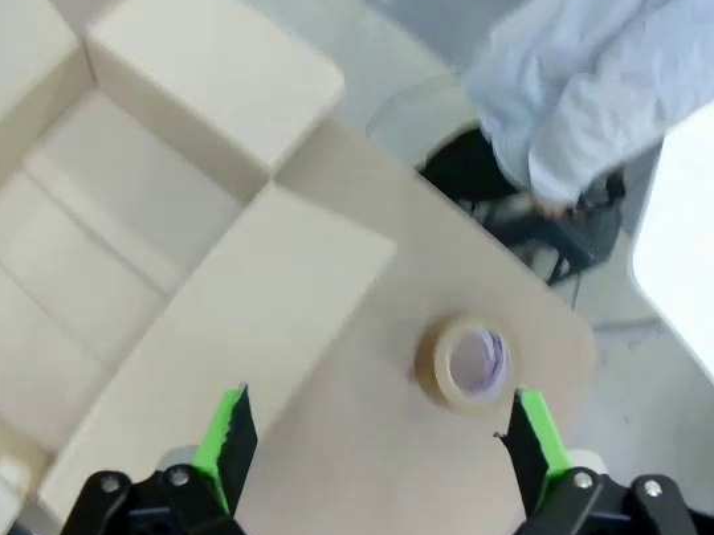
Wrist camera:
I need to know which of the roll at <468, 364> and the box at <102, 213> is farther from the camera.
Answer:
roll
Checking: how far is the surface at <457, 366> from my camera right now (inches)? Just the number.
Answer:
20.2
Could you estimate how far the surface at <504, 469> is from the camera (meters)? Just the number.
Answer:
0.507
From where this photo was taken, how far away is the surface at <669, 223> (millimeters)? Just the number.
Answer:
649
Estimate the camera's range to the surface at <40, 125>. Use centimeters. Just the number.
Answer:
41.3
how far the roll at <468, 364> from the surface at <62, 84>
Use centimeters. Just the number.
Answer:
52.0
